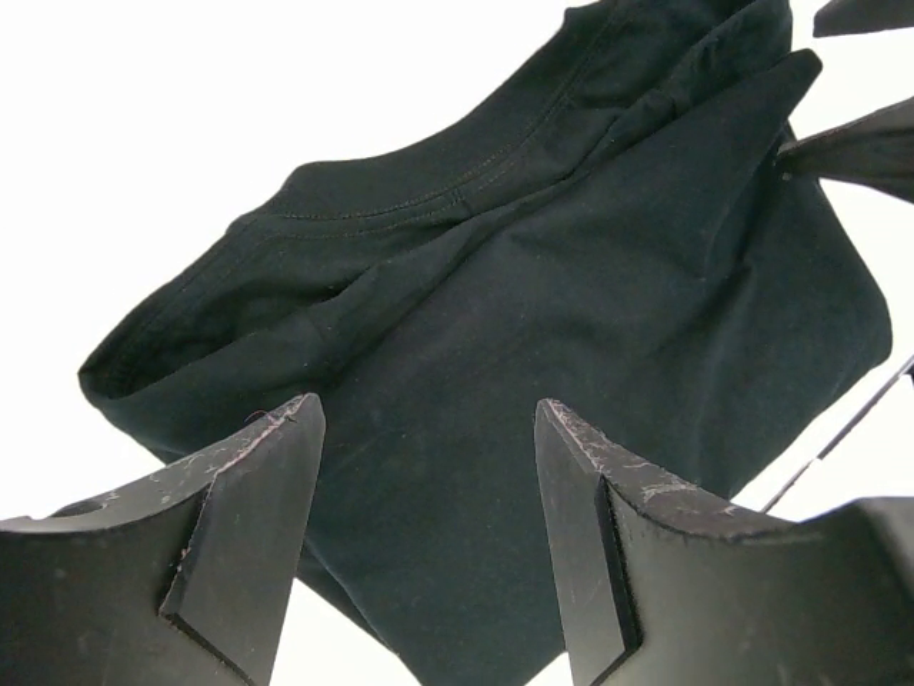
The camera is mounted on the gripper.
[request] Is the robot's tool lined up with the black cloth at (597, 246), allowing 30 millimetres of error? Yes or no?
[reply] no
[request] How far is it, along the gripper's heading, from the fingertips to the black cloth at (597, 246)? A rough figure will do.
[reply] Close to 94 millimetres.
